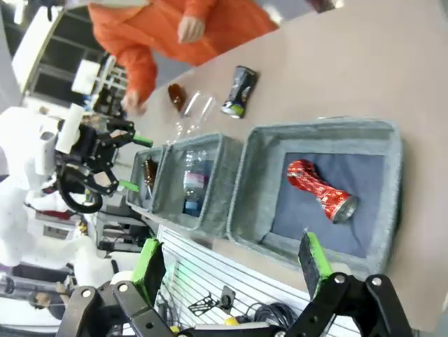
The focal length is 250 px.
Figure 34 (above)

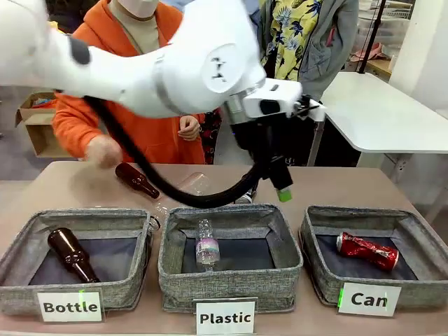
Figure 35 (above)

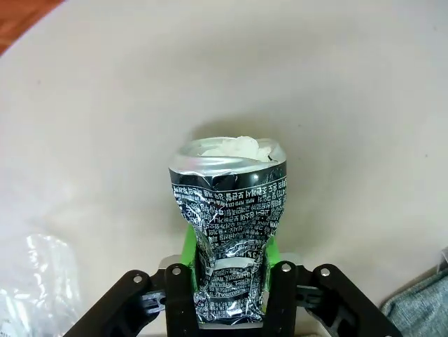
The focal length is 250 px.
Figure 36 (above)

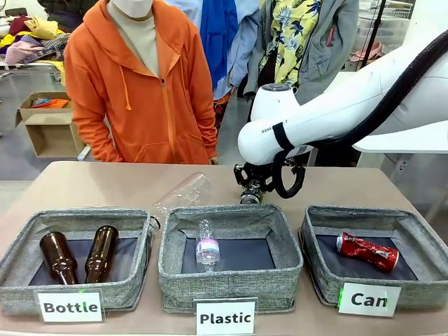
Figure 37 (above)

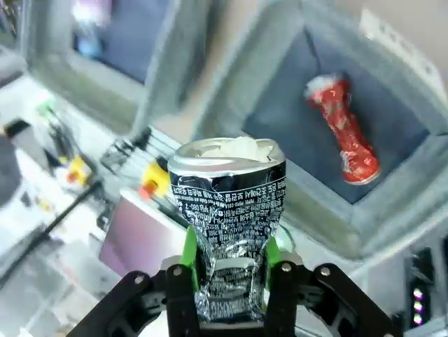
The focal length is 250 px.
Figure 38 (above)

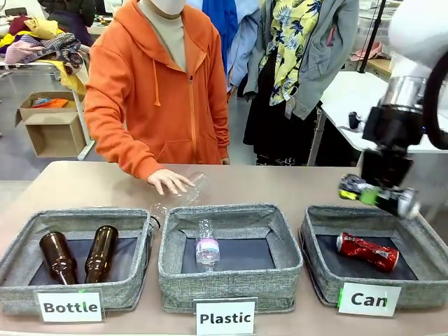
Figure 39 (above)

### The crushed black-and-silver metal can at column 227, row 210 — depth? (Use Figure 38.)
roughly 0.4 feet

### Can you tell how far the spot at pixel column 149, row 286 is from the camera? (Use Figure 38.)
roughly 0.3 feet

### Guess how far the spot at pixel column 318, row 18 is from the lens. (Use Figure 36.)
roughly 0.4 feet

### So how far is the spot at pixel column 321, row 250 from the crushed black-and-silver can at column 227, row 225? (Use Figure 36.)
roughly 0.3 feet

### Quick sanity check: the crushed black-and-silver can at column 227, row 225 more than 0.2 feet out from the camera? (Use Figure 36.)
yes

